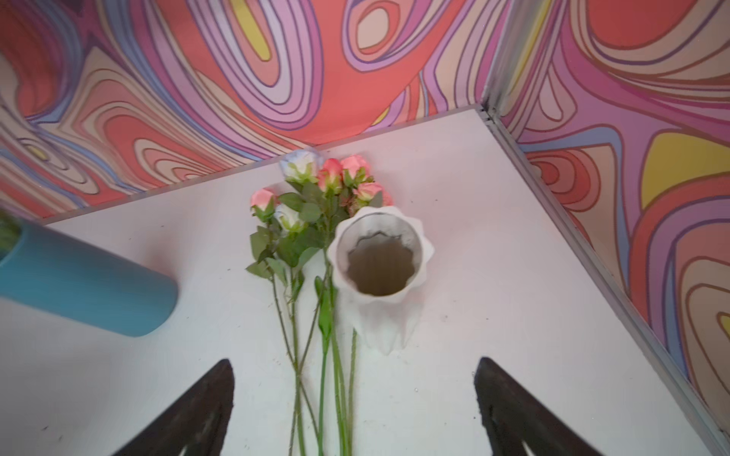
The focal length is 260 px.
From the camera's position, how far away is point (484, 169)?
0.497m

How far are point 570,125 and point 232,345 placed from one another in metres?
0.613

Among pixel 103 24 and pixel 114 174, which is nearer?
pixel 103 24

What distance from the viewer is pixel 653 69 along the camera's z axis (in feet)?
0.916

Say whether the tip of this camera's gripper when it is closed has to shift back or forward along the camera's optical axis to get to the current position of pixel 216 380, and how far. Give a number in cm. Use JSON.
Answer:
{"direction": "back", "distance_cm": 1.7}

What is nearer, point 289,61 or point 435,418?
point 435,418

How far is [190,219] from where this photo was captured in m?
0.539

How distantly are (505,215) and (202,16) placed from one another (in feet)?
1.882

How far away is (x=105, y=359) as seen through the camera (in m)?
0.419

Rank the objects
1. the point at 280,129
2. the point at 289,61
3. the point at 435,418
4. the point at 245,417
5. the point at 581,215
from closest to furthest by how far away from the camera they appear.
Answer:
the point at 435,418, the point at 245,417, the point at 581,215, the point at 289,61, the point at 280,129

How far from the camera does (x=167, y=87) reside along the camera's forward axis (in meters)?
0.456

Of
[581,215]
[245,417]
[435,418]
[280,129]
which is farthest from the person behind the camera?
[280,129]

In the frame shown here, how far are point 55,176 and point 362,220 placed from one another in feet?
2.385

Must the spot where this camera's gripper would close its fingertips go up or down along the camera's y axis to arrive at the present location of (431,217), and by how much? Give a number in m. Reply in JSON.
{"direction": "up", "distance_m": 0.068}

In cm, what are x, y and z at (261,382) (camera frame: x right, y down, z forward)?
(-13.3, 21.1, 37.2)

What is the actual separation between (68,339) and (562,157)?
0.888 meters

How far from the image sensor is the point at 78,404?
391mm

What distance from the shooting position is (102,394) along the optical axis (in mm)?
394

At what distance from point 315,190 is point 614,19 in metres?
0.451

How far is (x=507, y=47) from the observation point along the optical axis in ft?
1.569

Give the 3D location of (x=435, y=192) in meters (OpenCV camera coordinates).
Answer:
(0.158, -0.062, 0.486)

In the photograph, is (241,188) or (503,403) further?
(241,188)

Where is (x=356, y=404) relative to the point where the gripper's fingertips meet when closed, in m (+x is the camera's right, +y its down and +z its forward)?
(0.004, 0.170, 0.247)

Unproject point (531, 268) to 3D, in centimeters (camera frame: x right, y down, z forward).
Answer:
(27.8, 5.9, 39.6)

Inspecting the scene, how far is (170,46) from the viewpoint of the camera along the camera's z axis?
0.411 metres

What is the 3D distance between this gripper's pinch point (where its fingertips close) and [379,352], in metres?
0.299

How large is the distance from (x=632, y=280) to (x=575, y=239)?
83 mm
